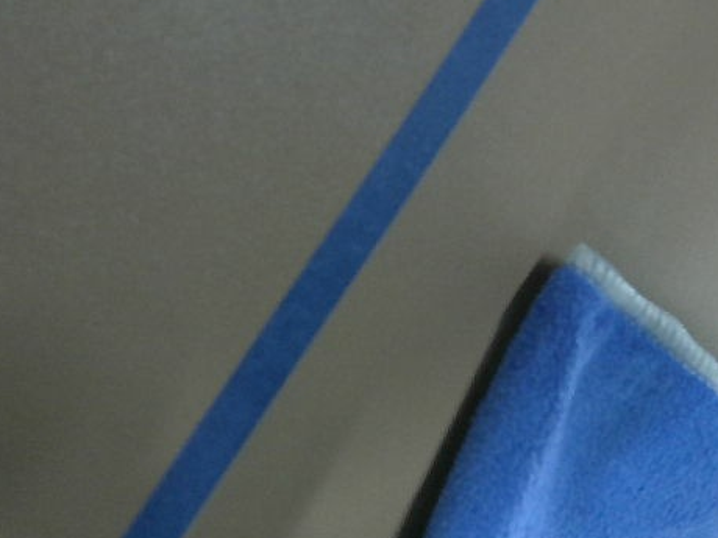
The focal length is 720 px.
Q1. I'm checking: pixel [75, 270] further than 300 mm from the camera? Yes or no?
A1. No

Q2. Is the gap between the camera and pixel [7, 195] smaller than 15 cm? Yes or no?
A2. Yes

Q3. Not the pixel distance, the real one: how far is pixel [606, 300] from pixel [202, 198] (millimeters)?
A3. 93 mm

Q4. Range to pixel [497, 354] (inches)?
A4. 6.3 in

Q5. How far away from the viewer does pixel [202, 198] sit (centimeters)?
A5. 12.3 cm

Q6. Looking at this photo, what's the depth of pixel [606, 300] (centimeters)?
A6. 16.1 cm

